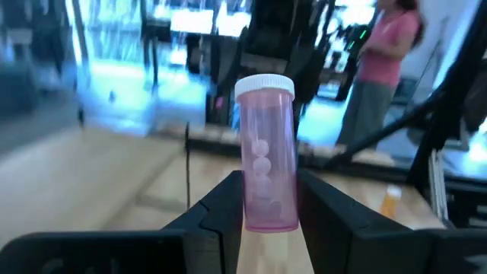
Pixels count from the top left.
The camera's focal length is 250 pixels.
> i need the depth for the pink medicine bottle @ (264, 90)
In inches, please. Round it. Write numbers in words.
Four inches.
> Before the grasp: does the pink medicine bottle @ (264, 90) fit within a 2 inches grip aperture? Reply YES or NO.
YES.
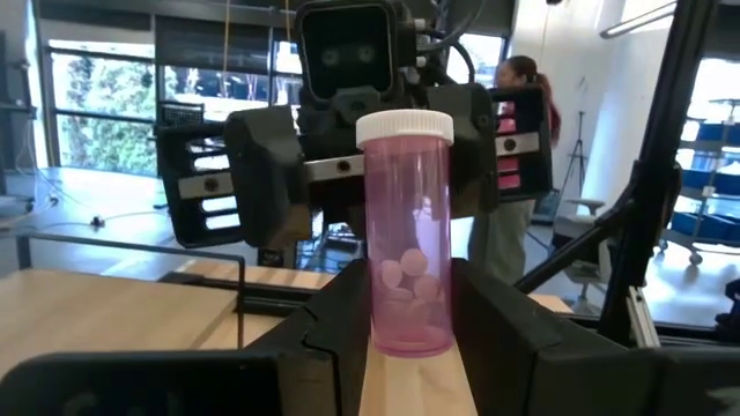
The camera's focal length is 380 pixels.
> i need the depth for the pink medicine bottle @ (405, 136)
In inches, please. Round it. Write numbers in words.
Four inches.
